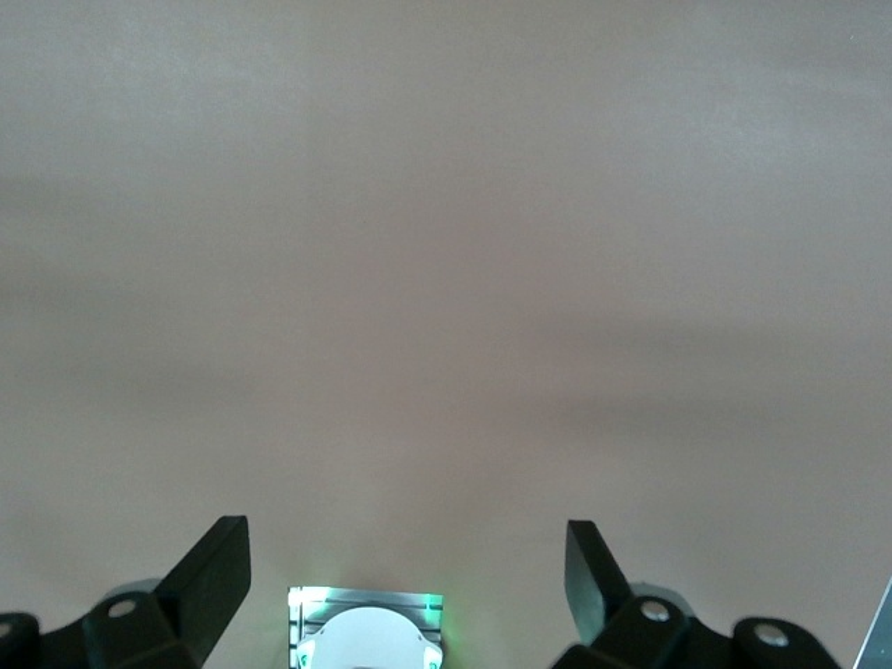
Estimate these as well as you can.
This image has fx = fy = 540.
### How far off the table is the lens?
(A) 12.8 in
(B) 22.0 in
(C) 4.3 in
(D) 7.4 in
(B)

